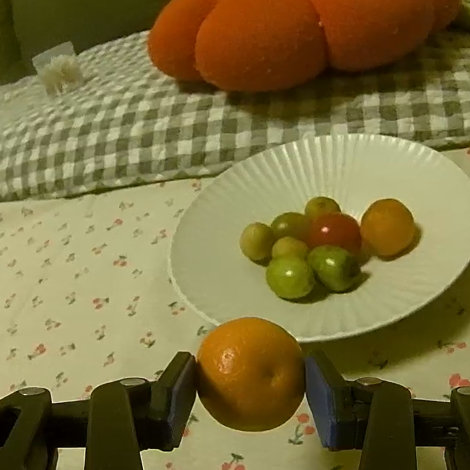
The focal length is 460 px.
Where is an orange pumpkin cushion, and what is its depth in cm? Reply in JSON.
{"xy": [301, 21], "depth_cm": 37.6}
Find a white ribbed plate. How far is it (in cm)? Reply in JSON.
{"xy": [431, 195], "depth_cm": 30.9}
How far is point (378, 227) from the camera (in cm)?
28.5
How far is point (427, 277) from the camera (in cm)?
25.2
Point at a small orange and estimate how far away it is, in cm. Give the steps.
Pixel: (388, 227)
Edges: (367, 208), (408, 250)
Apparent size = √((408 - 367)² + (250 - 208)²) = 59 px
True size ≈ 3.8 cm
Depth = focal length × true size / apparent size = 460 × 3.8 / 59 = 29.6 cm
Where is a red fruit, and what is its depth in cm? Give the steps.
Pixel: (335, 232)
Edges: (310, 228), (359, 234)
Apparent size = √((359 - 310)² + (234 - 228)²) = 49 px
True size ≈ 3.4 cm
Depth = focal length × true size / apparent size = 460 × 3.4 / 49 = 31.9 cm
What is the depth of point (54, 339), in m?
0.341
